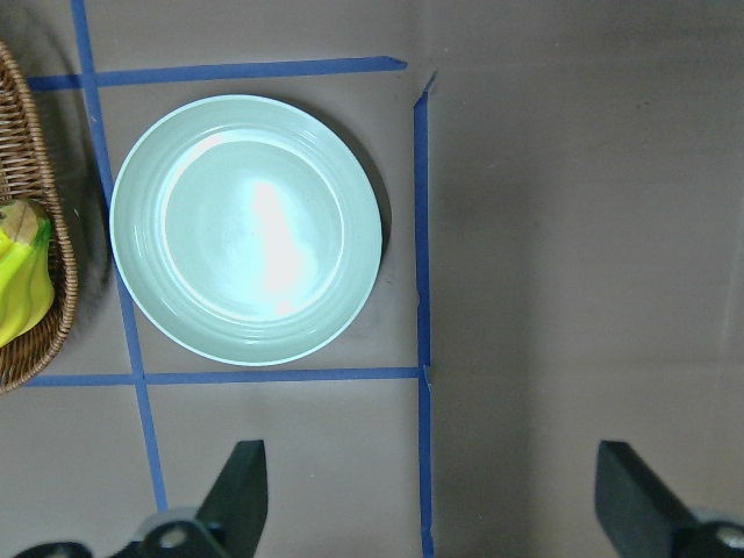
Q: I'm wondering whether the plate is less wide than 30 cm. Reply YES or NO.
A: YES
